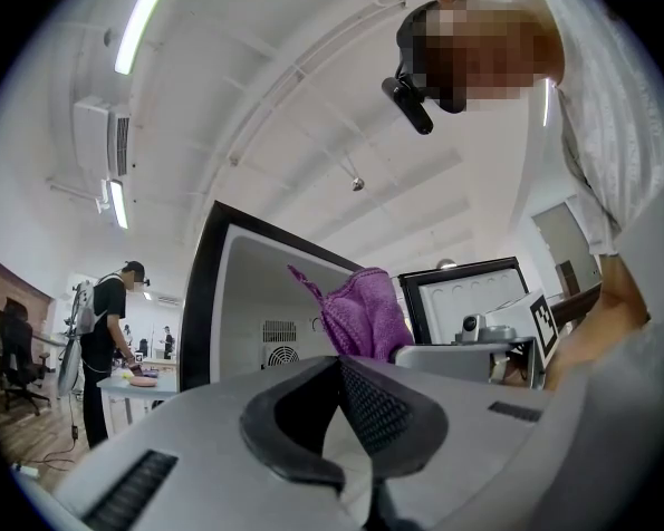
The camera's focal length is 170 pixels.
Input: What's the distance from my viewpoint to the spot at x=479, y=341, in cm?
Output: 13.7 cm.
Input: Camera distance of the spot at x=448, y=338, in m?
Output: 0.324 m.
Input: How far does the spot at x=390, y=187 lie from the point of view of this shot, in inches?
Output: 118.2 in.
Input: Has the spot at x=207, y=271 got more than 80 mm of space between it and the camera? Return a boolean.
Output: True
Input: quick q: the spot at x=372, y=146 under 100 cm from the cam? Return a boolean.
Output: False
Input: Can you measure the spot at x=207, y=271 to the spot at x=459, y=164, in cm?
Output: 389.9 cm.
